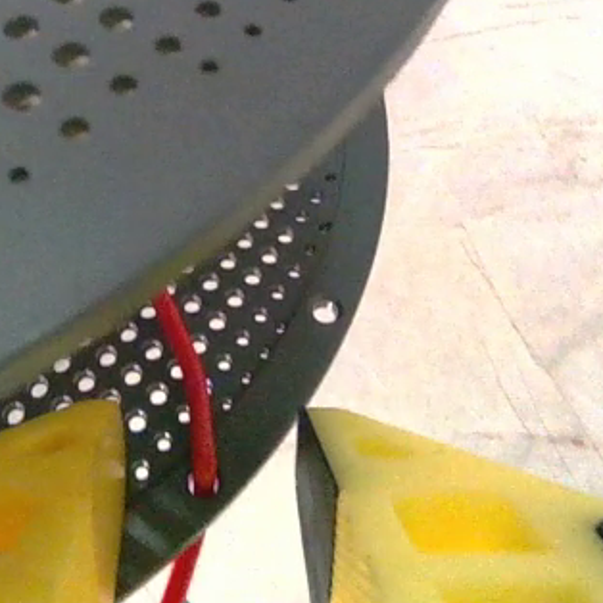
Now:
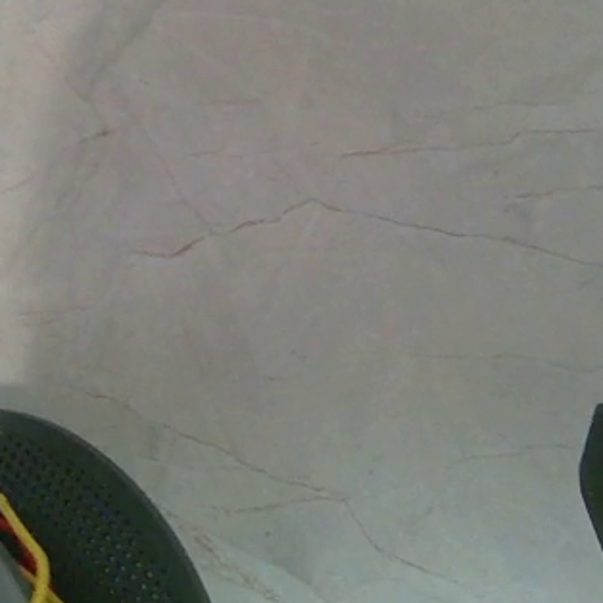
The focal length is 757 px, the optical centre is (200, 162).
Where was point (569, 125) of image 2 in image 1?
out of view
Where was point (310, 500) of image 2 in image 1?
out of view
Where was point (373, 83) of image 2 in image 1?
out of view
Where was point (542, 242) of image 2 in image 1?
out of view
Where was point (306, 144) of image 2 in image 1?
out of view
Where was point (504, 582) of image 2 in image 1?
out of view
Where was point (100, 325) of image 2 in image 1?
out of view
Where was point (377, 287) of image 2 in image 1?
out of view
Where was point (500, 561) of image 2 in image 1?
out of view
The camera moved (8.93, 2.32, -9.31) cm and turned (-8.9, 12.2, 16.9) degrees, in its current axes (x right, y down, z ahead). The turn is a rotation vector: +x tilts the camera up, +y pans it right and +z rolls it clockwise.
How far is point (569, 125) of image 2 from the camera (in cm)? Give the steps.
Match in image 1: out of view, so can't triangulate
Depth ≈ 19.9 cm
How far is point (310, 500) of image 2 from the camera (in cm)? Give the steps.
Match in image 1: out of view, so can't triangulate
Depth ≈ 21.7 cm
